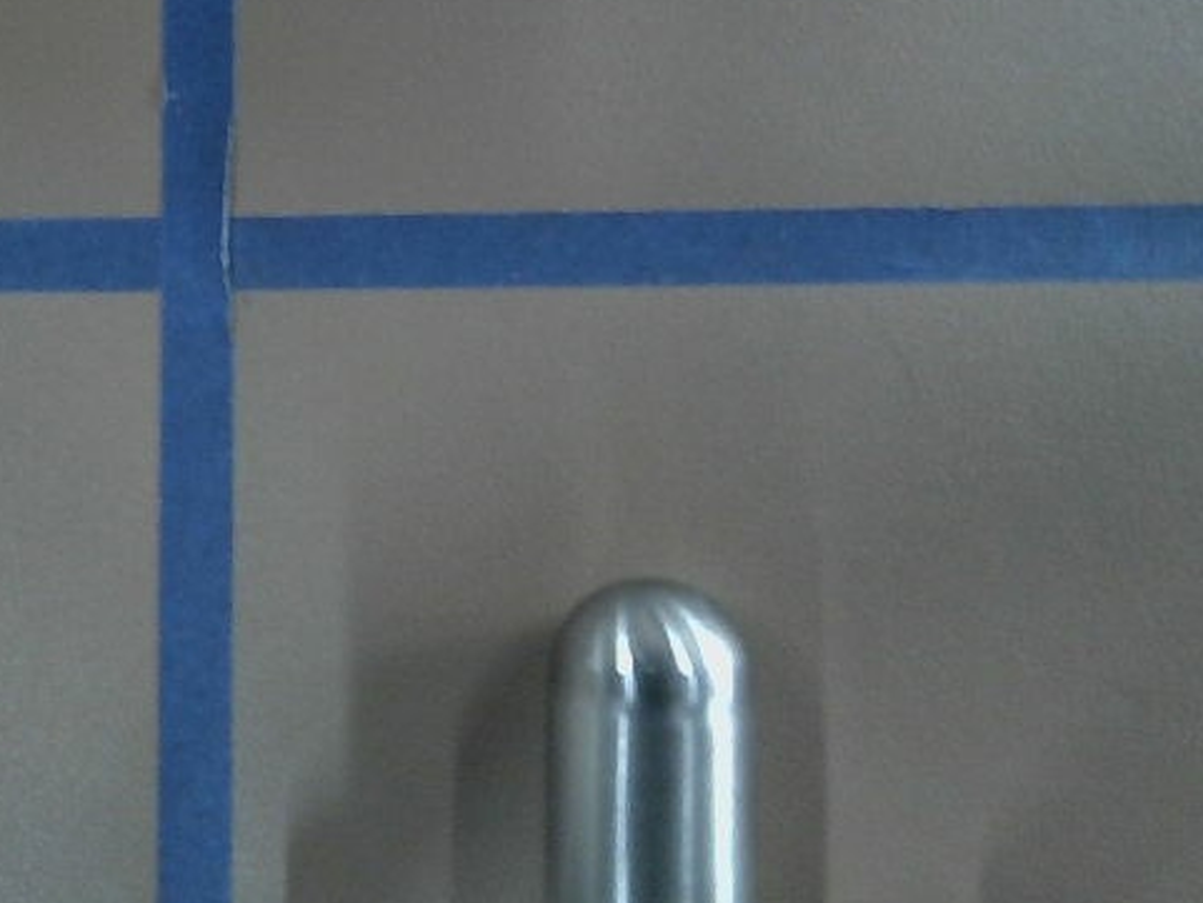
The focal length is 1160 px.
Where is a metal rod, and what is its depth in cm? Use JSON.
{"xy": [649, 781], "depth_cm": 13.4}
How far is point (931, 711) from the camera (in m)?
0.148
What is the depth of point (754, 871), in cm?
14.8
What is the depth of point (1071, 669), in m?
0.148
